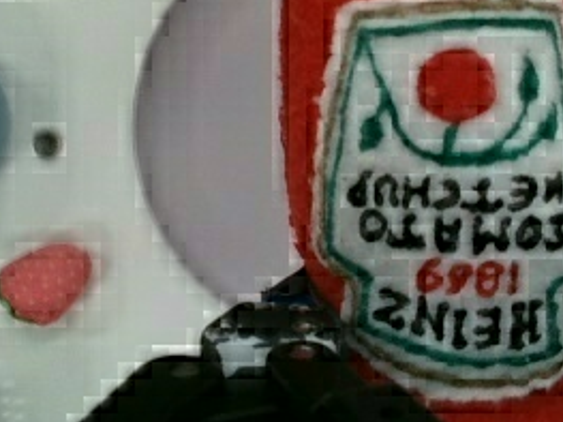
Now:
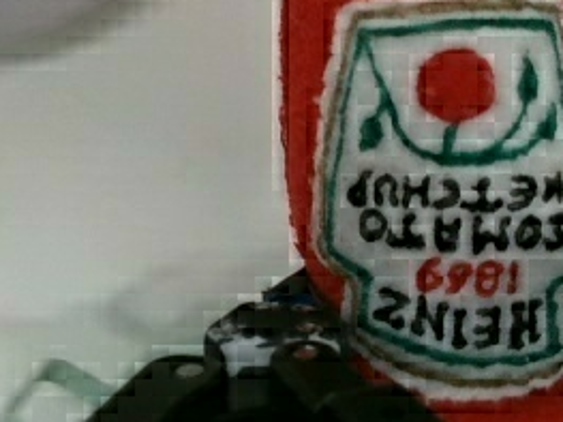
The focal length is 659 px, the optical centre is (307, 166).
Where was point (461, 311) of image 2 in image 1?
moved
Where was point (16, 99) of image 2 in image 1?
out of view
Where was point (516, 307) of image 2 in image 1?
moved
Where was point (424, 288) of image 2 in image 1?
moved
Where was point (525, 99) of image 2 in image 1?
moved
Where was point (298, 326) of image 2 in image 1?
on the gripper
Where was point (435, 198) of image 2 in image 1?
moved
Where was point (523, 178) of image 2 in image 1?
moved
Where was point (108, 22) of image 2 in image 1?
out of view
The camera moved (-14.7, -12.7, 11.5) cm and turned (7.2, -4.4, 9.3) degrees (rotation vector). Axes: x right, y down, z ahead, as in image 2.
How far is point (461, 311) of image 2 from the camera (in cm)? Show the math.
Match in image 1: it moved, so can't triangulate
Estimated depth ≈ 13.0 cm
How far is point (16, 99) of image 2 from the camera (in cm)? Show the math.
Match in image 1: out of view, so can't triangulate
Estimated depth ≈ 28.7 cm
